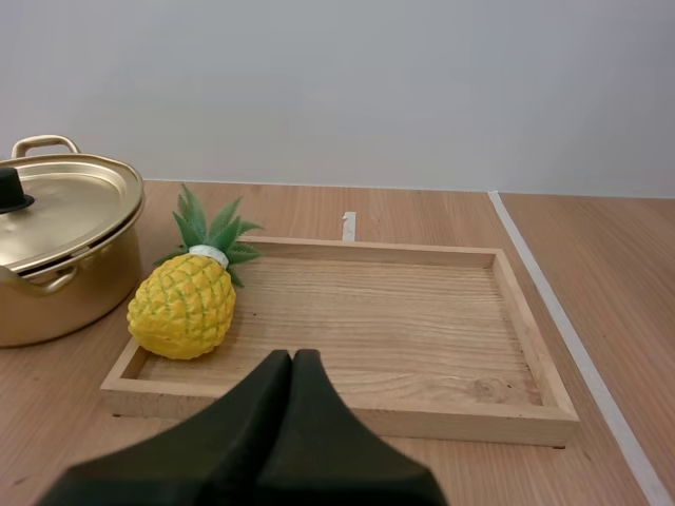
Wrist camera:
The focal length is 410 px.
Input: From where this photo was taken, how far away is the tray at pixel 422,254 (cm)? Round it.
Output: Roughly 34 centimeters.
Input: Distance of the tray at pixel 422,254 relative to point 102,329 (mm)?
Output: Roughly 252 millimeters.
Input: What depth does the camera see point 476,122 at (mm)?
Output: Roughly 431 millimeters.
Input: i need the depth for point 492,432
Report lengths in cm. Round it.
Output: Roughly 22 centimeters.
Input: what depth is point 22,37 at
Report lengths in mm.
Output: Roughly 405 millimeters.
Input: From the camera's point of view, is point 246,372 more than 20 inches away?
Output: No.
